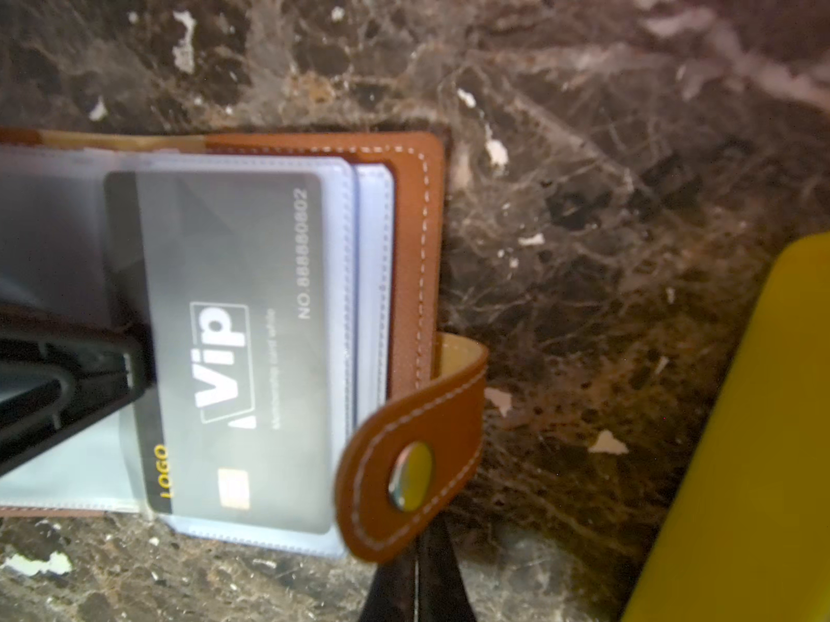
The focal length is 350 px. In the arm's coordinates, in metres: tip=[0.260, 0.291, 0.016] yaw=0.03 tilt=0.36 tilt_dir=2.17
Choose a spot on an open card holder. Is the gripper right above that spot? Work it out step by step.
Open card holder: pixel (418, 215)
Spot straight below the gripper: (413, 510)
Gap right in the picture ≈ 0.003 m
Gap up in the picture ≈ 0.075 m
Picture right, in the arm's axes = (cos(yaw), sin(yaw)) = (cos(0.03), sin(0.03)) = (1.000, 0.030)
Picture up, in the arm's axes = (-sin(yaw), cos(yaw)) = (-0.030, 1.000)
Move = gap right × picture right + gap up × picture up = 0.003 × (1.000, 0.030) + 0.075 × (-0.030, 1.000) = (0.001, 0.075) m
Goal = tip + move = (0.260, 0.291) + (0.001, 0.075) = (0.261, 0.366) m
Length of the move = √(0.001² + 0.075²) = 0.075 m
Lined up (within 0.02 m)? 0.075 ≥ 0.02, so no
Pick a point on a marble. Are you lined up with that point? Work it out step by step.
Marble: pixel (620, 161)
Spot straight below the gripper: (413, 510)
Gap right in the picture ≈ 0.046 m
Gap up in the picture ≈ 0.085 m
Picture right, in the arm's axes = (cos(yaw), sin(yaw)) = (cos(0.03), sin(0.03)) = (1.000, 0.030)
Picture up, in the arm's axes = (-sin(yaw), cos(yaw)) = (-0.030, 1.000)
Move = gap right × picture right + gap up × picture up = 0.046 × (1.000, 0.030) + 0.085 × (-0.030, 1.000) = (0.043, 0.086) m
Goal = tip + move = (0.260, 0.291) + (0.043, 0.086) = (0.303, 0.377) m
Length of the move = √(0.043² + 0.086²) = 0.096 m
Lined up (within 0.02 m)? 0.096 ≥ 0.02, so no
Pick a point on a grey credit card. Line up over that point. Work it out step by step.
Grey credit card: pixel (232, 345)
Spot straight below the gripper: (413, 510)
Gap right in the picture ≈ -0.043 m
Gap up in the picture ≈ 0.046 m
Picture right, in the arm's axes = (cos(yaw), sin(yaw)) = (cos(0.03), sin(0.03)) = (1.000, 0.030)
Picture up, in the arm's axes = (-sin(yaw), cos(yaw)) = (-0.030, 1.000)
Move = gap right × picture right + gap up × picture up = -0.043 × (1.000, 0.030) + 0.046 × (-0.030, 1.000) = (-0.044, 0.045) m
Goal = tip + move = (0.260, 0.291) + (-0.044, 0.045) = (0.216, 0.336) m
Length of the move = √((-0.044)² + 0.045²) = 0.063 m
Lined up to begin with (within 0.02 m)? 0.063 ≥ 0.02, so no
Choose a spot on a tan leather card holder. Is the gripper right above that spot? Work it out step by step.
Tan leather card holder: pixel (407, 178)
Spot straight below the gripper: (413, 510)
Gap right in the picture ≈ 0.000 m
Gap up in the picture ≈ 0.082 m
Picture right, in the arm's axes = (cos(yaw), sin(yaw)) = (cos(0.03), sin(0.03)) = (1.000, 0.030)
Picture up, in the arm's axes = (-sin(yaw), cos(yaw)) = (-0.030, 1.000)
Move = gap right × picture right + gap up × picture up = 0.000 × (1.000, 0.030) + 0.082 × (-0.030, 1.000) = (-0.002, 0.082) m
Goal = tip + move = (0.260, 0.291) + (-0.002, 0.082) = (0.258, 0.373) m
Length of the move = √((-0.002)² + 0.082²) = 0.082 m
Lined up (within 0.02 m)? 0.082 ≥ 0.02, so no
